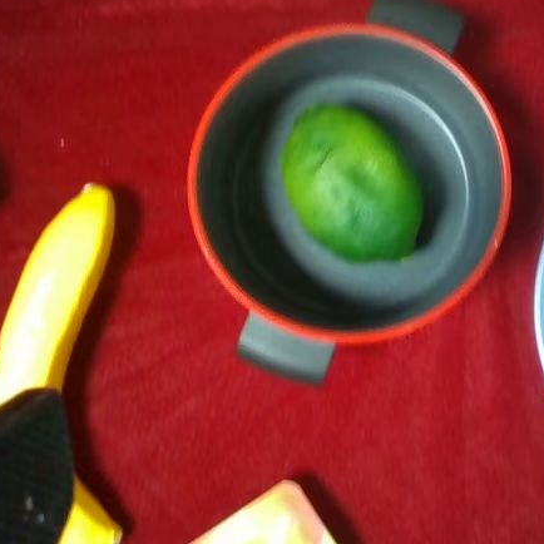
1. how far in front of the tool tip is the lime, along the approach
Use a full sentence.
The forward distance from the fingertips along the gripper's pointing direction to the lime is 222 millimetres.
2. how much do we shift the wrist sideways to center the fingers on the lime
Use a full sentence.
With respect to the gripper tips, the lateral displacement of the lime is 5 millimetres left.
